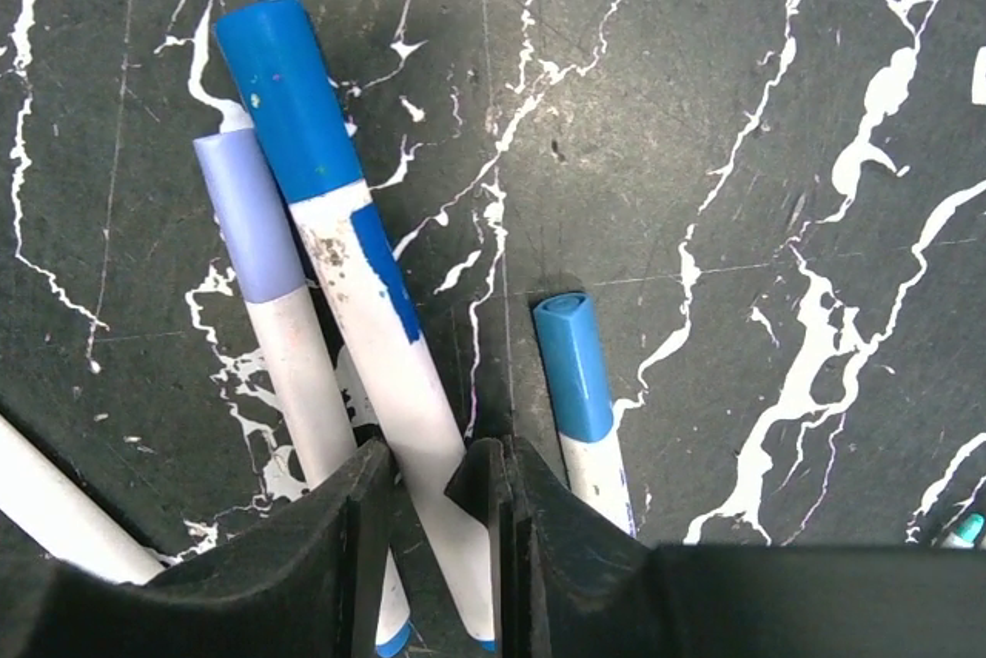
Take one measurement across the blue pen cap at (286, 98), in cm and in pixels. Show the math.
Real size: about 1.4 cm
Edges: (252, 113), (329, 81)
Size in the image = sqrt((329 - 252)^2 + (113 - 81)^2) = 83 px
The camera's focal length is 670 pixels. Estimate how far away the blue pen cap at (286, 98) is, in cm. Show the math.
Distance = focal length * real size / size in the image = 670 * 1.4 / 83 = 11.3 cm
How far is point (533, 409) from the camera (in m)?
0.15
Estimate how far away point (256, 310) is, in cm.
12.8
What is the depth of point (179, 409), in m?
0.14
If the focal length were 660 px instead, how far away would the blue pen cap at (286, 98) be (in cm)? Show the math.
Distance = focal length * real size / size in the image = 660 * 1.4 / 83 = 11.1 cm
